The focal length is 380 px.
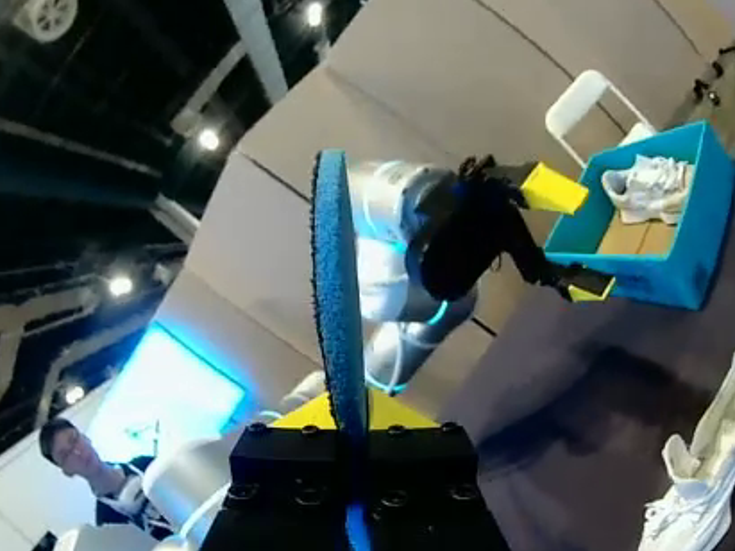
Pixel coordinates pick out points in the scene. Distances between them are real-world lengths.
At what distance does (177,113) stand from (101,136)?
128.3 centimetres

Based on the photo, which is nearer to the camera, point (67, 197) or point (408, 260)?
point (408, 260)

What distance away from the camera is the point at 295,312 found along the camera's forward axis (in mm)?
1949

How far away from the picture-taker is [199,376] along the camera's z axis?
1889 millimetres

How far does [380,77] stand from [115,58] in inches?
147.65

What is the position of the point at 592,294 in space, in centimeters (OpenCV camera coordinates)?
(17.5, 1.7, 25.5)

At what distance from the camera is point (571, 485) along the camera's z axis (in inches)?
19.01

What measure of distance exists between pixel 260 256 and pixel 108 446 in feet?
4.848

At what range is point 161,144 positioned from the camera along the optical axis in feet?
16.001

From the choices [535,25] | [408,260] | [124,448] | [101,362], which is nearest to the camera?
[408,260]

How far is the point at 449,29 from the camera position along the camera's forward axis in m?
1.640

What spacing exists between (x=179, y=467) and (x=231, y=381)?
1.702m

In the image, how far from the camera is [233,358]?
199.1cm

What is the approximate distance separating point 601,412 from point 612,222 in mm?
482

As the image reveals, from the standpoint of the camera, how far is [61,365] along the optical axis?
472.8 cm

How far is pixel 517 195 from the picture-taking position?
0.234 m

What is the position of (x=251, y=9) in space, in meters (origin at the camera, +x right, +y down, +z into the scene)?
(-1.556, -3.557, 3.977)

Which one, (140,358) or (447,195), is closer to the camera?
(447,195)

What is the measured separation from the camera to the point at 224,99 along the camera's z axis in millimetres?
5044

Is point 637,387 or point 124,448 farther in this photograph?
point 124,448

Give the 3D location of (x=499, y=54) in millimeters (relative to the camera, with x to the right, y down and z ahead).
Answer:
(714, -1154, 1659)

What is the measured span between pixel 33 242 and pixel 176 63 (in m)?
3.146

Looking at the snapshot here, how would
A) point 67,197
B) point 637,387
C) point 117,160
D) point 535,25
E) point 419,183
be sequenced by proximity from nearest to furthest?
point 419,183
point 637,387
point 535,25
point 67,197
point 117,160
